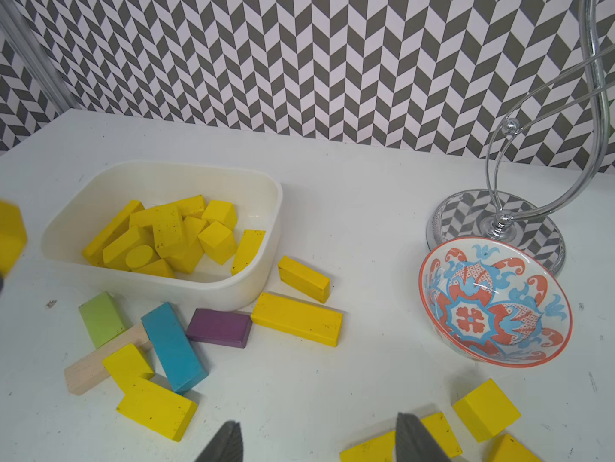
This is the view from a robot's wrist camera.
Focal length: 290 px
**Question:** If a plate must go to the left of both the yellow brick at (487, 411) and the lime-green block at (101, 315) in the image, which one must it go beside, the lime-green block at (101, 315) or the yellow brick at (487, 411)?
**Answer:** The lime-green block.

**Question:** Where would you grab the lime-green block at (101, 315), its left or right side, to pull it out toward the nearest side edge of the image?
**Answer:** Left.

